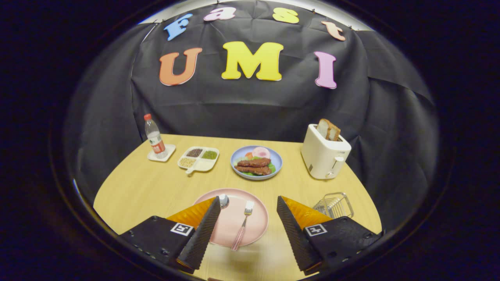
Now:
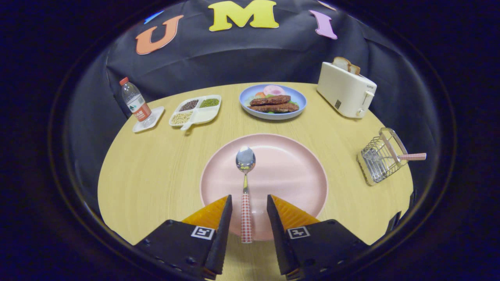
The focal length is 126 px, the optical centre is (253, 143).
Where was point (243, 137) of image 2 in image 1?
[225, 189]
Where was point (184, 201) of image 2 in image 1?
hidden
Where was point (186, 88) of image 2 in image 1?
[196, 131]
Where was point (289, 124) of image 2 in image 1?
[262, 183]
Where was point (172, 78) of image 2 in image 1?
[185, 118]
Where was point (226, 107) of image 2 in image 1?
[220, 163]
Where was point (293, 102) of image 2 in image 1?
[272, 165]
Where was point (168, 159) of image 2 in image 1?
[173, 190]
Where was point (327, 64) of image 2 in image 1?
[311, 128]
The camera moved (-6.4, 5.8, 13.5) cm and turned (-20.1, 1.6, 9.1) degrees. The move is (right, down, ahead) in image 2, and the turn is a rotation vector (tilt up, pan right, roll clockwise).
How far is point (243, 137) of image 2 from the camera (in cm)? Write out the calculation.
In image 1: (225, 189)
Lens distortion: too large to triangulate
Depth by eye ≈ 24.3 cm
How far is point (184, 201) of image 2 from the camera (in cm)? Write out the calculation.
In image 1: hidden, so can't triangulate
Depth by eye ≈ 17.6 cm
